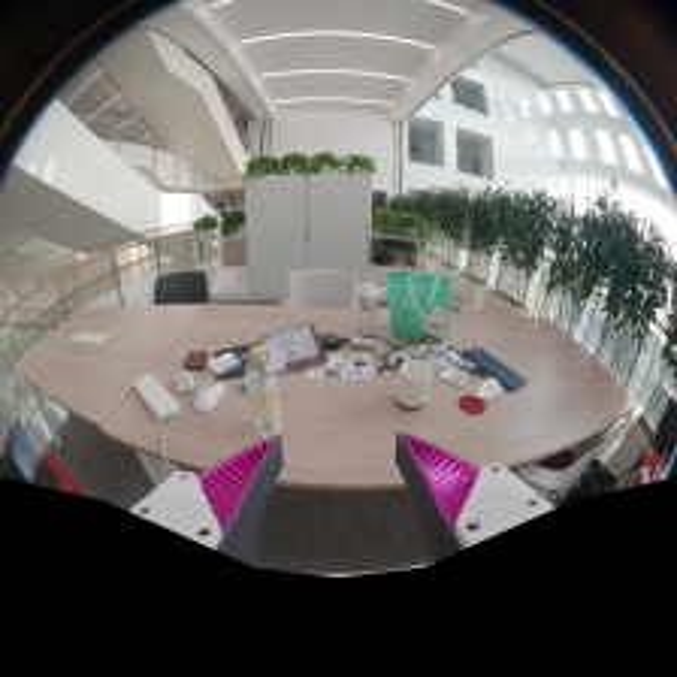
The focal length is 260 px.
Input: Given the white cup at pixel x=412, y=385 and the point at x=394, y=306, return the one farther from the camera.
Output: The point at x=394, y=306.
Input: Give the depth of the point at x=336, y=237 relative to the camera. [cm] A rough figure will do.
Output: 312 cm.
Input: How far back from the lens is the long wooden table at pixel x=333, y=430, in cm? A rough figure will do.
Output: 61 cm.
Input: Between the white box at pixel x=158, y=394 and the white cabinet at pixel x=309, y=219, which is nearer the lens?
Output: The white box.
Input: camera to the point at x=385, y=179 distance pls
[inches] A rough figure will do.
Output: 299 in.
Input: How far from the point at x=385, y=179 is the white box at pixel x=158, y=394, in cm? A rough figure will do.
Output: 908 cm.
